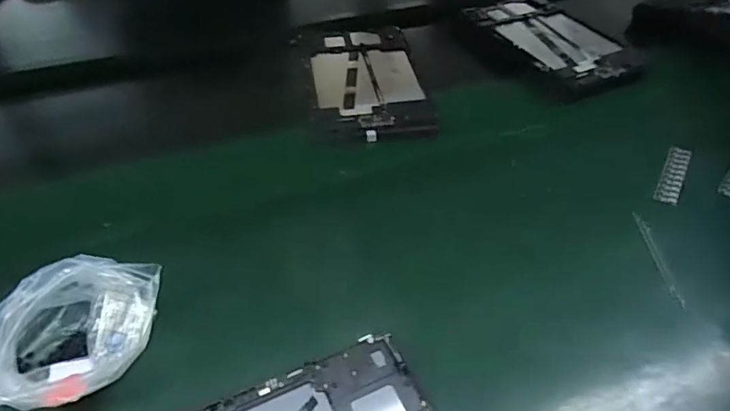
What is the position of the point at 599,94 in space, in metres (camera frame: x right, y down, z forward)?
(0.303, -0.143, 0.650)

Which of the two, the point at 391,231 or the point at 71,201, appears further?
the point at 71,201

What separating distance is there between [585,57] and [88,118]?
869mm

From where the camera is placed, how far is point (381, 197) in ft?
2.379

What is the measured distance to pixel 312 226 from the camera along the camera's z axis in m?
0.708

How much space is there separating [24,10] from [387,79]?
2.260 ft

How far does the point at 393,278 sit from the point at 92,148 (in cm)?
67.0

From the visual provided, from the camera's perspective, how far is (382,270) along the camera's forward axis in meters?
0.735

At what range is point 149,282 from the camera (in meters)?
0.379

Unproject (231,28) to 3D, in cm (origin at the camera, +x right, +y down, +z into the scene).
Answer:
(-27.6, -36.5, 103.8)

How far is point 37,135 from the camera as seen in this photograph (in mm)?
905

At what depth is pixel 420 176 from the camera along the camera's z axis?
726 millimetres

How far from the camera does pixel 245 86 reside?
108.5 centimetres

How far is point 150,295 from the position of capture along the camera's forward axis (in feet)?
1.228

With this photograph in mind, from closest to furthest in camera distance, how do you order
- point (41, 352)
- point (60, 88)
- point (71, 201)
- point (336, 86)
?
point (41, 352), point (336, 86), point (60, 88), point (71, 201)

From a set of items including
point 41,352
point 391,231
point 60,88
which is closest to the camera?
point 41,352

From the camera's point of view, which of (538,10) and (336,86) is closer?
(336,86)

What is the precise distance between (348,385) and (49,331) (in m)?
0.241

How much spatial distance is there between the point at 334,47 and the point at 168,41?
480 millimetres

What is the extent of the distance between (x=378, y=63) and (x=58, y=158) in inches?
26.31

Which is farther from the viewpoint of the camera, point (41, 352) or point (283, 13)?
point (283, 13)

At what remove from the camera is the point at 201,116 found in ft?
3.525

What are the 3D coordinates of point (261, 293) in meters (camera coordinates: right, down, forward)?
(-0.141, 0.121, 0.688)
